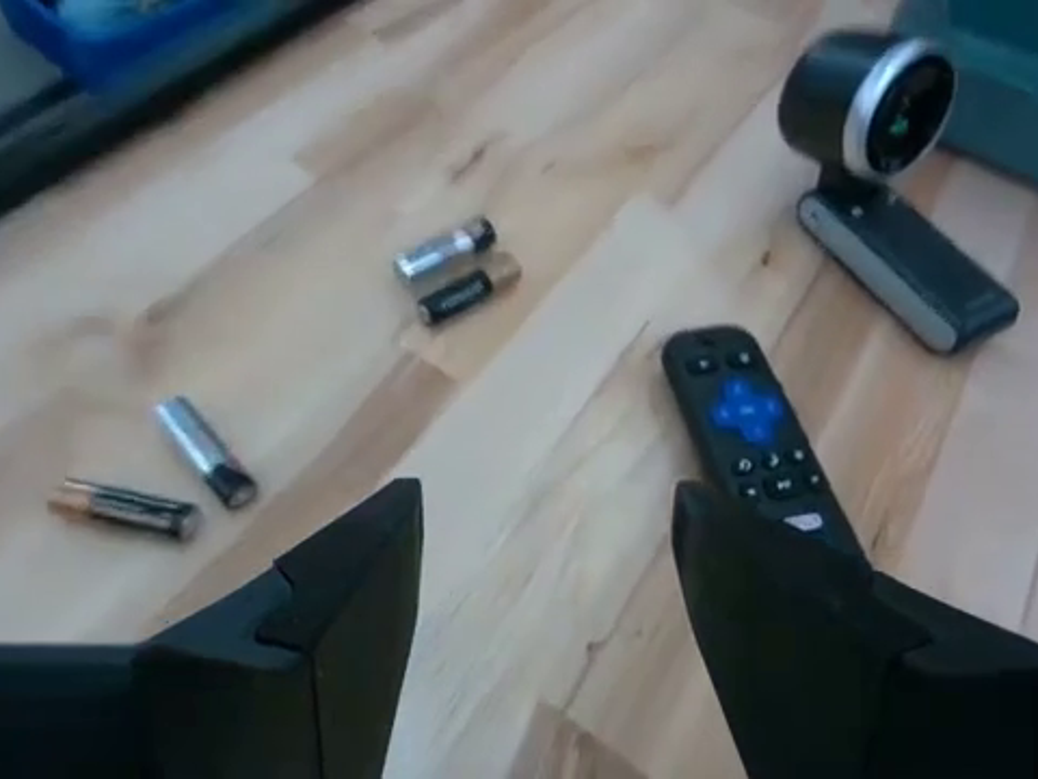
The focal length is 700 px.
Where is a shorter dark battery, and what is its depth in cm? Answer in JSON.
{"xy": [107, 505], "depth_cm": 24.1}
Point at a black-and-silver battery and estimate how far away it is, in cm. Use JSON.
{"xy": [189, 431], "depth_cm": 26.0}
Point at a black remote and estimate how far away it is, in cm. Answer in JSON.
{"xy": [762, 466], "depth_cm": 25.4}
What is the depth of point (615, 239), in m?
0.340
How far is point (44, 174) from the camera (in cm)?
33.1
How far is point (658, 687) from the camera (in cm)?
23.0
